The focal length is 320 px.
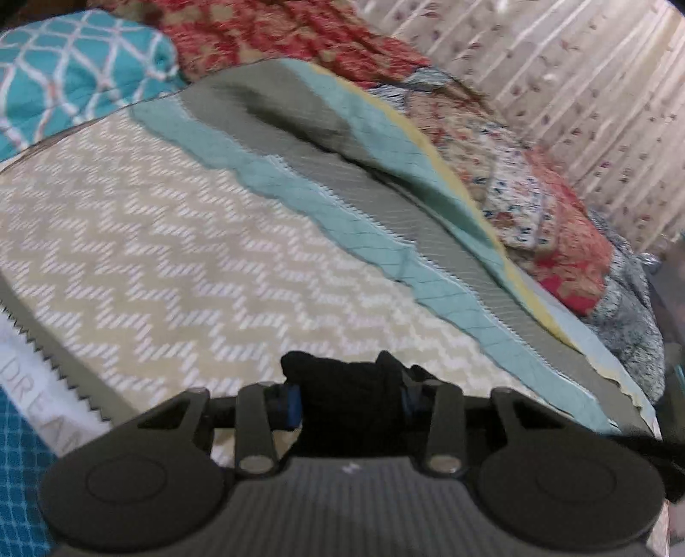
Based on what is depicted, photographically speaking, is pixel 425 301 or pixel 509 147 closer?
pixel 425 301

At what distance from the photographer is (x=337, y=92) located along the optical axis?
0.488 metres

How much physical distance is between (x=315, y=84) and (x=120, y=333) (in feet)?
1.691

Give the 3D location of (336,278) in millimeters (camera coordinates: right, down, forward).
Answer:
(-13, -16, 310)

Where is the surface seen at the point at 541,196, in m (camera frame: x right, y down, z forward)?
(0.374, -0.193, 0.524)

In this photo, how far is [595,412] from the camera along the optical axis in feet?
1.303

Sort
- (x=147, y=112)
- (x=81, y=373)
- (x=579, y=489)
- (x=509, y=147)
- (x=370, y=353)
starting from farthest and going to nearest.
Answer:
(x=509, y=147) > (x=147, y=112) > (x=370, y=353) > (x=81, y=373) > (x=579, y=489)

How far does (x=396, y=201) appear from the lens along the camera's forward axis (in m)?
0.475

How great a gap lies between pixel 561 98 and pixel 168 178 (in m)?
1.240

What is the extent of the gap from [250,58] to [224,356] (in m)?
0.560

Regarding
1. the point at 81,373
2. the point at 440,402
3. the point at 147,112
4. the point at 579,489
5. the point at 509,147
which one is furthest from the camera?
the point at 509,147

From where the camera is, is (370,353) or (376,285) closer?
(370,353)

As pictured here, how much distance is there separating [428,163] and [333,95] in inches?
8.17

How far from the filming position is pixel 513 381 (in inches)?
14.12

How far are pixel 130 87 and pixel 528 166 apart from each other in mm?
801

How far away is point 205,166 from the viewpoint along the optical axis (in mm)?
322

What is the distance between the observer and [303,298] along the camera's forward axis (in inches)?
10.63

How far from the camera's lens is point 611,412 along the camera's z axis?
1.431ft

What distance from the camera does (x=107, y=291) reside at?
0.600ft

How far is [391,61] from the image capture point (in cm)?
62.2

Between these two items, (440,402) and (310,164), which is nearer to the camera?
(440,402)

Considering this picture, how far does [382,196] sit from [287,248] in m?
0.226

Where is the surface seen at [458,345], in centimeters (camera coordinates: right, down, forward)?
(12.2, 5.6, 34.5)
